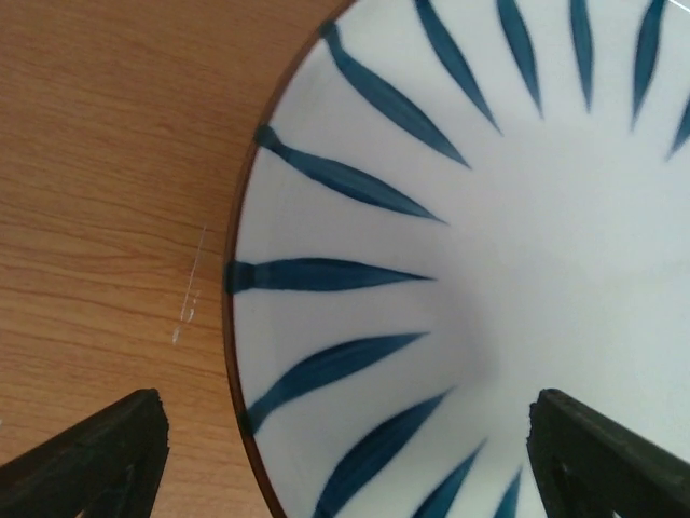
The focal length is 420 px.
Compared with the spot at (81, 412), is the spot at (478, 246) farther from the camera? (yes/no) No.
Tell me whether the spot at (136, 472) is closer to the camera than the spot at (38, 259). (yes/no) Yes.
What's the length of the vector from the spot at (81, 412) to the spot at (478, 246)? About 0.150 m.
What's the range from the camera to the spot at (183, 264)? About 0.161 m.
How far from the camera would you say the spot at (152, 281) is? About 0.159 m.
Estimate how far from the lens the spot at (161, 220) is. About 0.161 m.
